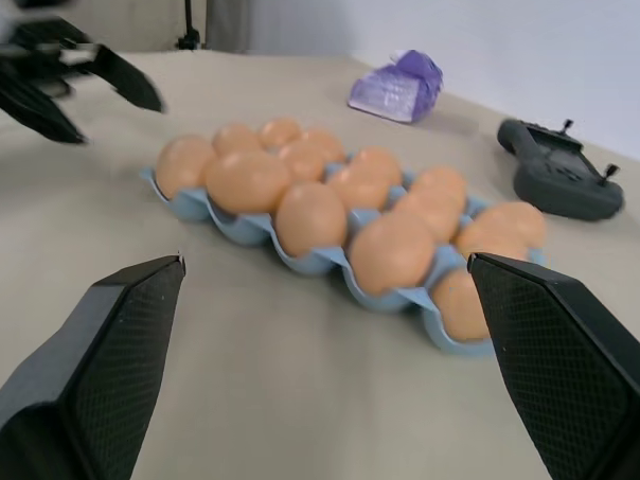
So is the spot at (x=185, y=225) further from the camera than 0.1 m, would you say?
yes
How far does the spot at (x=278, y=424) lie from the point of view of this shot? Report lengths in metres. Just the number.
0.165
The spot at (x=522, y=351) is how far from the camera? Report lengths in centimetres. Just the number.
8.1
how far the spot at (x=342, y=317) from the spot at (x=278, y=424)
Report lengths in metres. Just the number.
0.074
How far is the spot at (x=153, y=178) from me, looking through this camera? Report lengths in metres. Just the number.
0.264
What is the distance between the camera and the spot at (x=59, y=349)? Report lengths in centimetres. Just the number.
6.1
